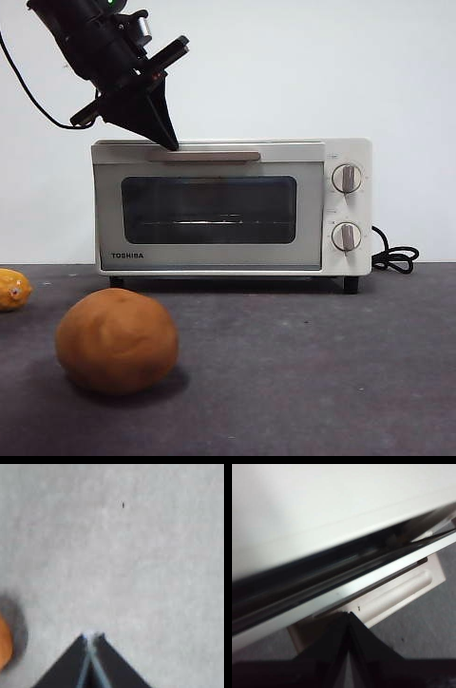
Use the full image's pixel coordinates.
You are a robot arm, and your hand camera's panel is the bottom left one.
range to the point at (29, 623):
19 inches
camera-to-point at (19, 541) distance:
20 inches
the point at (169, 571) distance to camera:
16 inches
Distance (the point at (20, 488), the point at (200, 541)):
10 inches
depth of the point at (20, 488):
21 inches
